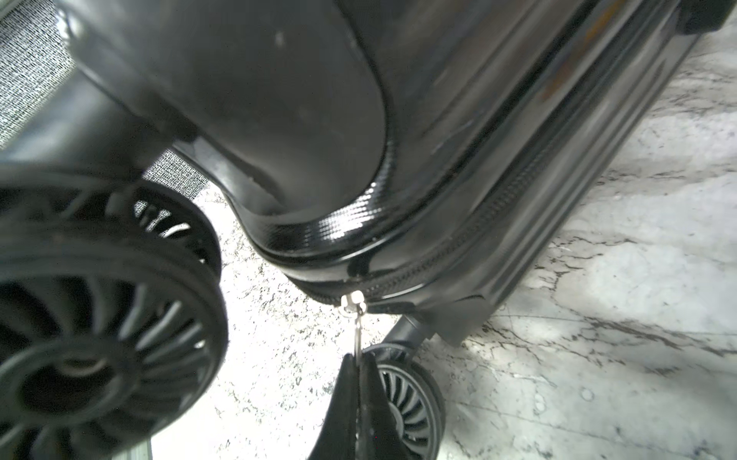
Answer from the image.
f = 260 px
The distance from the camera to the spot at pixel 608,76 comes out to 83 millimeters.
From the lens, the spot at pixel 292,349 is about 244 millimeters away.
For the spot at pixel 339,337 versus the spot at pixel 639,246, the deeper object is the spot at pixel 339,337.
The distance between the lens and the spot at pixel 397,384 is 139 millimeters.
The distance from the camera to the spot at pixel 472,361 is 163 millimeters.
